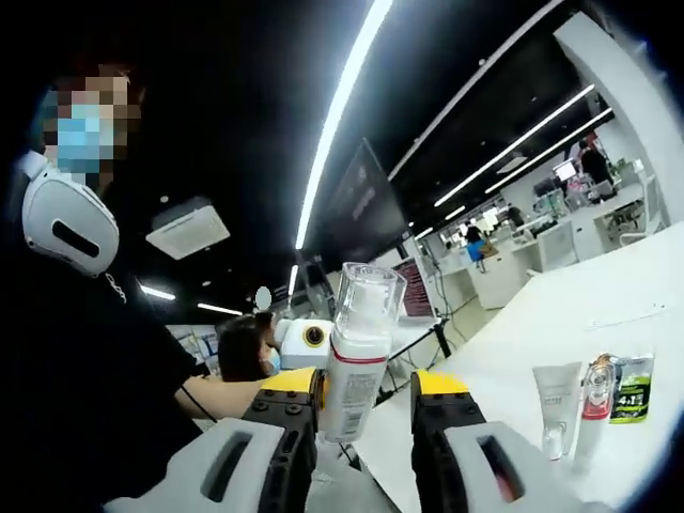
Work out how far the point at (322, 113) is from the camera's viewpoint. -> It's about 1.950 m away.
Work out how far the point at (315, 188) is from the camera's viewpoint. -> It's about 2.852 m away.
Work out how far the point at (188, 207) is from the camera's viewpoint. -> It's about 1.925 m away.
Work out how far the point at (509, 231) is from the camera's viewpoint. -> It's about 4.019 m away.
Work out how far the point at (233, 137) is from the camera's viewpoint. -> It's about 1.744 m away.
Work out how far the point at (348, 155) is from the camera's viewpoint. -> It's about 2.874 m away.
